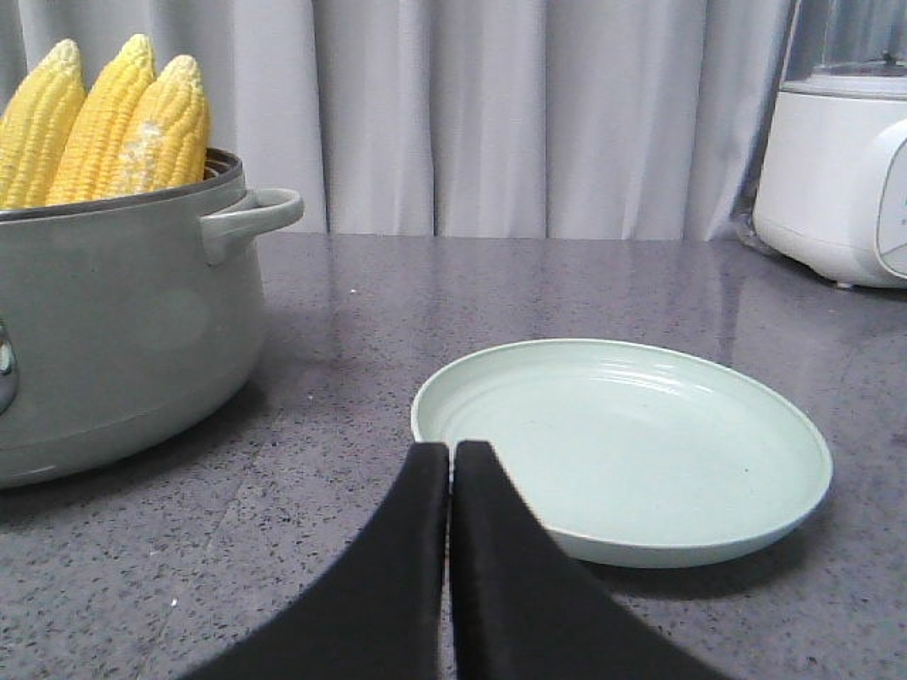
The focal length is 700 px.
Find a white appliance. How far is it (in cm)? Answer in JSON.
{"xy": [829, 208], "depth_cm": 61.8}
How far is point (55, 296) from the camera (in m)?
0.29
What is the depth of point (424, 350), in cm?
50.3
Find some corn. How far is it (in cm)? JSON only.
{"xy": [43, 109], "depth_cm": 43.1}
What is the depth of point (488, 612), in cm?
7.0
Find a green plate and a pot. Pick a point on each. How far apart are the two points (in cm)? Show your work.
Green plate: at (654, 456), depth ~ 36.2 cm
Pot: at (133, 301), depth ~ 31.5 cm
Offset in the image plane ~ 25.6 cm
Depth offset = 36.2 - 31.5 = 4.7 cm
Straight-line distance = sqrt(offset in the image plane**2 + depth offset**2) = sqrt(25.6**2 + 4.7**2) = 26.0 cm
